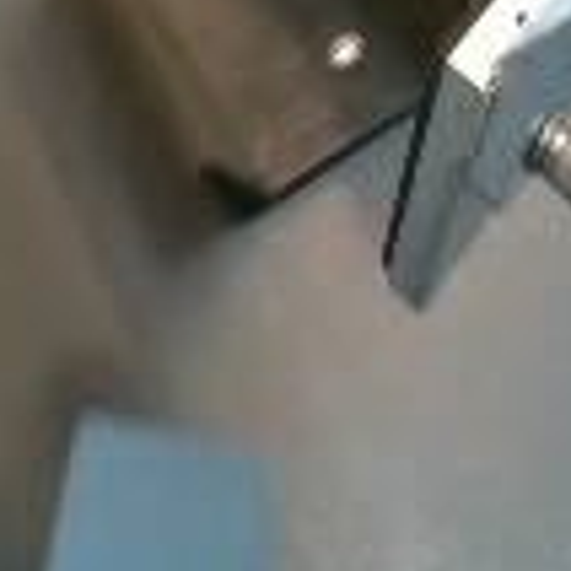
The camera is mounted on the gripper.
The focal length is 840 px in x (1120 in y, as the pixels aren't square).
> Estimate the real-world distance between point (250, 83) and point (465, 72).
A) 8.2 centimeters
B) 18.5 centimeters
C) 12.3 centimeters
B
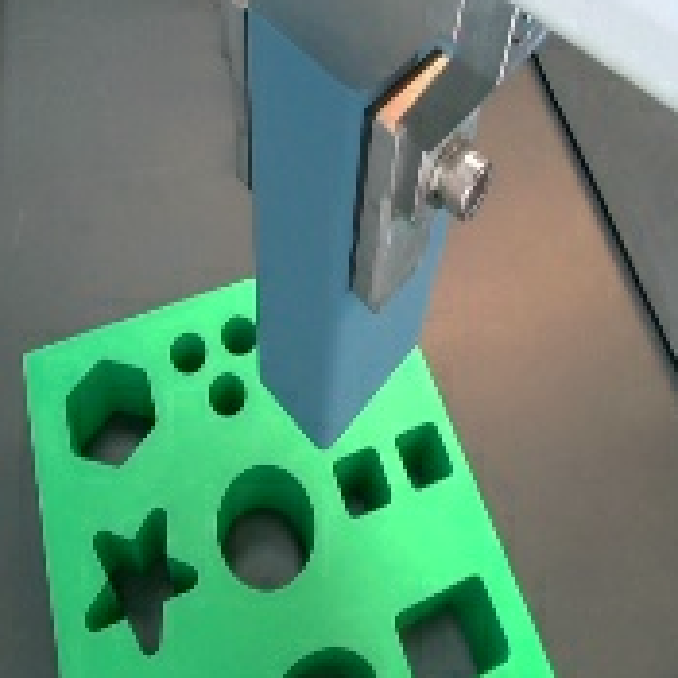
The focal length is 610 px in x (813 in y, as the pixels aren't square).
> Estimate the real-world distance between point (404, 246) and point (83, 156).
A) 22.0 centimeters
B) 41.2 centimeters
B
